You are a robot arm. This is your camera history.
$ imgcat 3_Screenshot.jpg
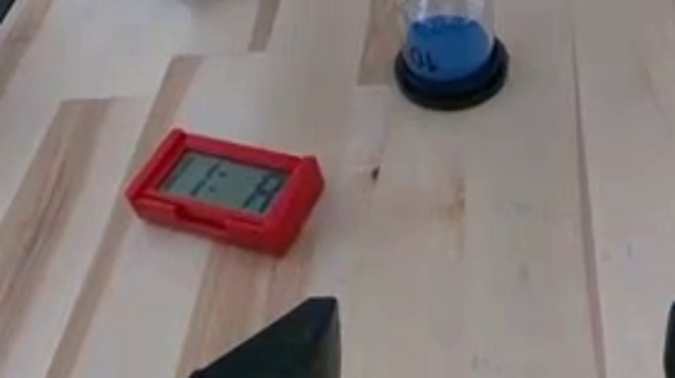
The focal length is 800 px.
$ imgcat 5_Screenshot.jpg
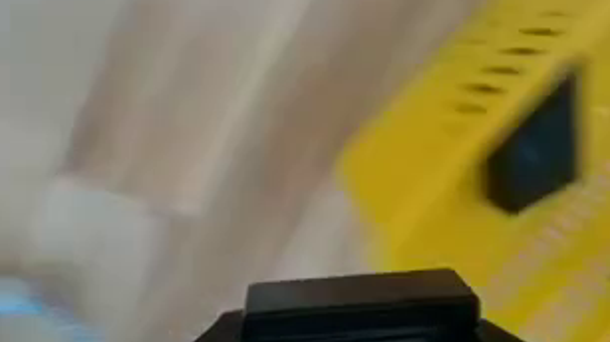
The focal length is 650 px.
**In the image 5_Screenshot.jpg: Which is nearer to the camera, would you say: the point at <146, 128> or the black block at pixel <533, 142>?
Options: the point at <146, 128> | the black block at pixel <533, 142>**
the point at <146, 128>

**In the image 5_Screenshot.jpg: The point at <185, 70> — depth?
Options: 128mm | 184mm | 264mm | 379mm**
184mm

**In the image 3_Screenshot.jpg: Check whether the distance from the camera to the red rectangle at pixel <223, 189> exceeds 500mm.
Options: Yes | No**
No

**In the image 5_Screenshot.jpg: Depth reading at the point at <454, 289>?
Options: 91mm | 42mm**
91mm

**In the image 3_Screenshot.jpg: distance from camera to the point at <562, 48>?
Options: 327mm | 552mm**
327mm

